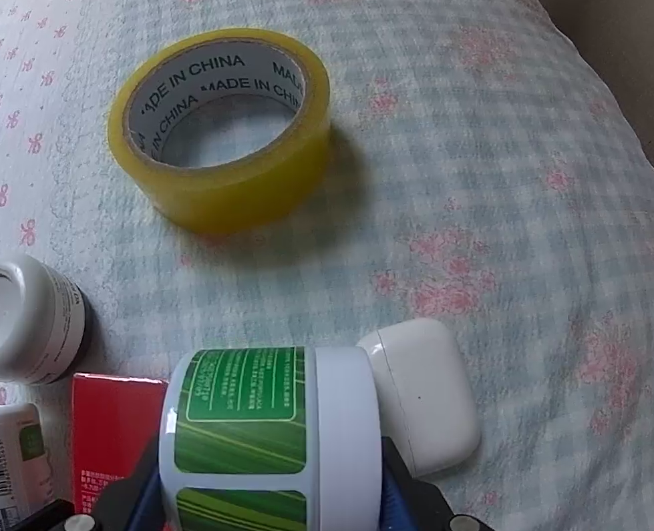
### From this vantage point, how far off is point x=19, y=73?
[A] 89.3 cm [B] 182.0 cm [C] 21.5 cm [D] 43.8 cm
C

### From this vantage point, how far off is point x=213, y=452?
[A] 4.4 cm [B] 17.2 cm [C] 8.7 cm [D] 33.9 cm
C

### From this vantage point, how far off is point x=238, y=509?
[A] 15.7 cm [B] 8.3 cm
B

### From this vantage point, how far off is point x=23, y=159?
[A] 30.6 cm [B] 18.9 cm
B

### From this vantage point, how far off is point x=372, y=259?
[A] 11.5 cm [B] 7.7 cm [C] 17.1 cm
C

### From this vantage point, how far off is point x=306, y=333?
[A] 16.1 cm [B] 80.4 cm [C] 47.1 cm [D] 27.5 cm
A

